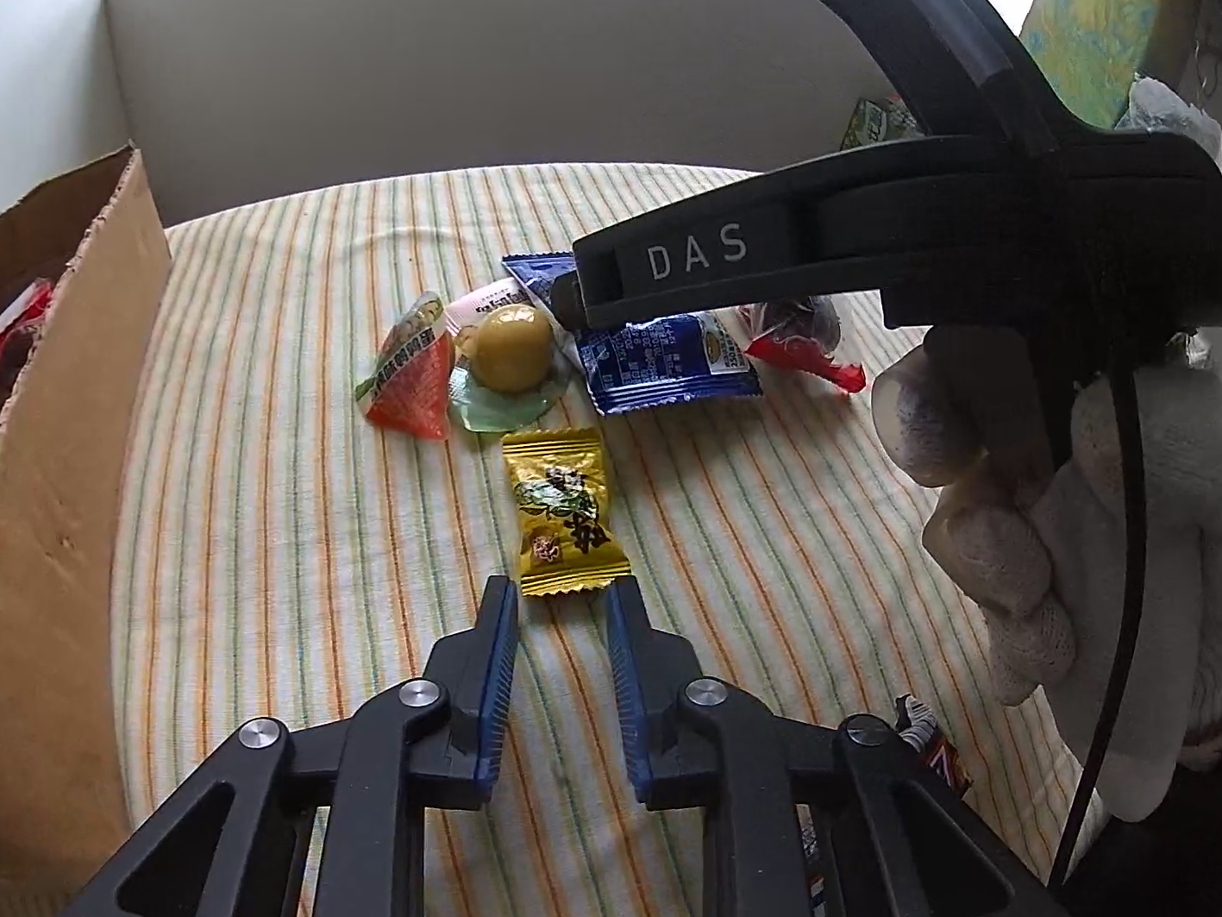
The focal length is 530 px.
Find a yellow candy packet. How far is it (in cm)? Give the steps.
Position in the image: (564, 517)
Opposite edges: (517, 516), (608, 504)
Apparent span = sqrt((608 - 517)**2 + (516 - 504)**2) = 92 px
Physical span ~ 2.4 cm
Distance = focal length * physical span / apparent span = 530 * 2.4 / 92 = 13.8 cm
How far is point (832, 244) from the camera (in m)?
0.060
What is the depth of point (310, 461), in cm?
13.9
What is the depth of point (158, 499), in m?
0.123
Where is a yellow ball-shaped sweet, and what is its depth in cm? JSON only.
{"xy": [517, 348], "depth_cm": 15.5}
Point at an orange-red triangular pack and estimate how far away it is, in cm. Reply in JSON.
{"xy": [413, 383], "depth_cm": 14.3}
